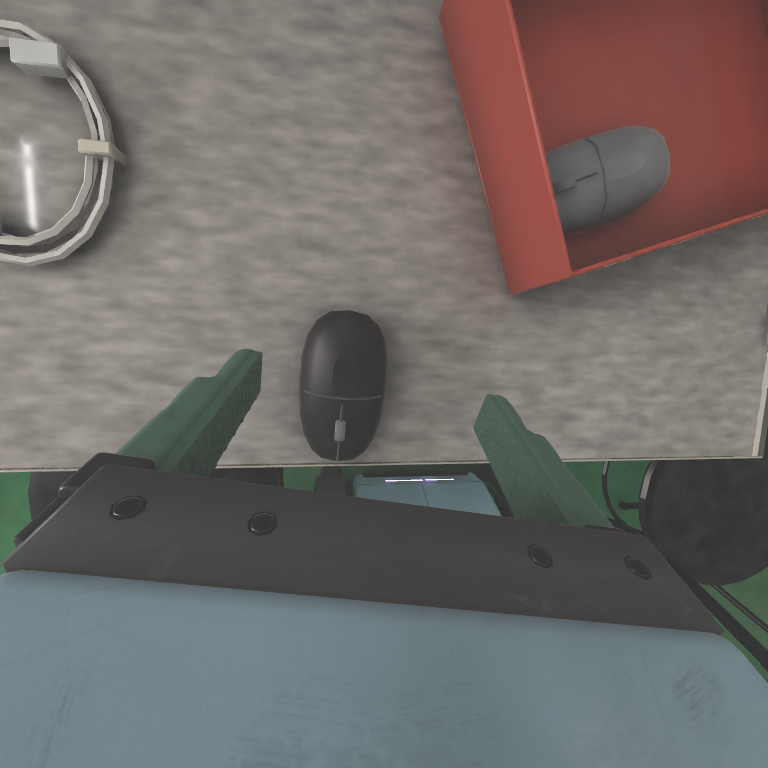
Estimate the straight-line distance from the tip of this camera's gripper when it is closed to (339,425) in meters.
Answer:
0.079

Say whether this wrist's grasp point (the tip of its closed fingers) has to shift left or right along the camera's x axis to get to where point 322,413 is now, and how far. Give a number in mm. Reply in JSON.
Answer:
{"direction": "left", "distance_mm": 37}

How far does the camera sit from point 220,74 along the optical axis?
0.220 metres

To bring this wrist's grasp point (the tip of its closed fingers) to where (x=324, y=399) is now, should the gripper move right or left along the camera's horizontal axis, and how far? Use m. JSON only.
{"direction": "left", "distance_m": 0.035}

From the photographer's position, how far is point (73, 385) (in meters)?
0.229

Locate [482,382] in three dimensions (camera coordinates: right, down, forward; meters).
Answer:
(0.079, -0.001, 0.267)

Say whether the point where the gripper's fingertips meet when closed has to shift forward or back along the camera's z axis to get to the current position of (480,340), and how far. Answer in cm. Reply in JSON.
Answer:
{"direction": "forward", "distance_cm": 11.0}

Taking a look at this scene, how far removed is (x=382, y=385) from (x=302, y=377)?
0.055 metres

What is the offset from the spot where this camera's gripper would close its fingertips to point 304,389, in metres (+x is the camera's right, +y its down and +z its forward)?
(-0.050, 0.000, 0.073)

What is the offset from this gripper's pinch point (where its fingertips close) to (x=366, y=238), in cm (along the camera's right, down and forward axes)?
(-0.9, -11.0, 9.1)

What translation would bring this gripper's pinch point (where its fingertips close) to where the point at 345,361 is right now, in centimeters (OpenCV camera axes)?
(-2.1, -1.8, 6.1)

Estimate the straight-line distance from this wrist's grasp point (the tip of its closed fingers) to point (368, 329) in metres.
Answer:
0.076

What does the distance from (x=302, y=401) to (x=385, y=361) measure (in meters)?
0.064

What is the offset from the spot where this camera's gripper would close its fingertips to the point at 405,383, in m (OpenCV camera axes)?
(0.021, -0.004, 0.106)

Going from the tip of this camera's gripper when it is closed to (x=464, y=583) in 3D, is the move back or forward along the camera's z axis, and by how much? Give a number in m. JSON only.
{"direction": "back", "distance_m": 0.099}

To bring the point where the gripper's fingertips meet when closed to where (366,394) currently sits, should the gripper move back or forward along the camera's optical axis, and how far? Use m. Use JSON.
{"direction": "forward", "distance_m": 0.071}

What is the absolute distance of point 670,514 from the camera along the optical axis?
66.7 centimetres

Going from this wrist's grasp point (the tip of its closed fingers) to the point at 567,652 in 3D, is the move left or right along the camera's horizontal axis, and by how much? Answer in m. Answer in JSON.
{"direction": "right", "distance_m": 0.030}

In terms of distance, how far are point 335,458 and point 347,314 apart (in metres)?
0.105

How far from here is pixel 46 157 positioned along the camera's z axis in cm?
21.3
